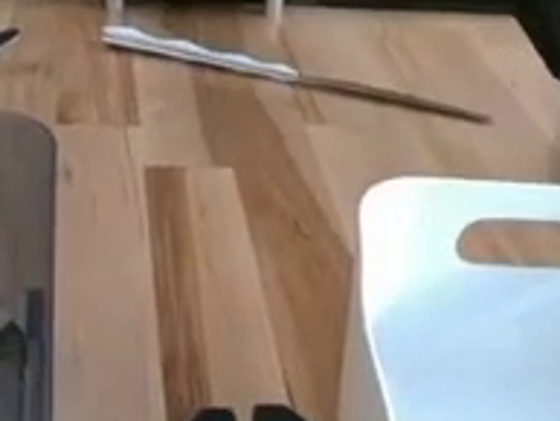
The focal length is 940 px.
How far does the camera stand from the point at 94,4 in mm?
625

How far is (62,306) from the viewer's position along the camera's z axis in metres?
0.359

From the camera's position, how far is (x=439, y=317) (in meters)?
0.336

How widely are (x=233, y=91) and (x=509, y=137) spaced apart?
0.152m

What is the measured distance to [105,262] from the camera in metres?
0.388

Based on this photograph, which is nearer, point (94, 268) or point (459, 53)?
point (94, 268)

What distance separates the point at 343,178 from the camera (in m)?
0.473

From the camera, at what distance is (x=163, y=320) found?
36.0 centimetres

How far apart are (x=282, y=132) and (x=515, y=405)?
213 millimetres

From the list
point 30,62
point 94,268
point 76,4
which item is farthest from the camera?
point 76,4

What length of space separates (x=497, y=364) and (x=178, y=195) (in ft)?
0.549

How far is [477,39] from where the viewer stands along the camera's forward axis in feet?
2.134

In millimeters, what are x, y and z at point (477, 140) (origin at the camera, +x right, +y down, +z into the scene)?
(103, -36, 524)

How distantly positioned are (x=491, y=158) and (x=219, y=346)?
219 millimetres

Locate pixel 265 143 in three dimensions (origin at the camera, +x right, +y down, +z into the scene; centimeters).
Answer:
(-0.9, -3.4, 49.1)

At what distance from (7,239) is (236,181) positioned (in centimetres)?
15.1

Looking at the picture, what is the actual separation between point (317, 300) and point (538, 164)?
0.181m

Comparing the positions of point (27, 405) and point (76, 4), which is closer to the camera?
point (27, 405)

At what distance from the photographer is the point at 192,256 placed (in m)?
0.398

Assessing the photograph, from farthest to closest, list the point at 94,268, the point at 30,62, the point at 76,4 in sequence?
the point at 76,4 → the point at 30,62 → the point at 94,268

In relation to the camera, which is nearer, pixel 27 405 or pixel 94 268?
pixel 27 405

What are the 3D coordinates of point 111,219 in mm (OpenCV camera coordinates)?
(-76, 4, 415)

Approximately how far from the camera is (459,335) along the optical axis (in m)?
0.341
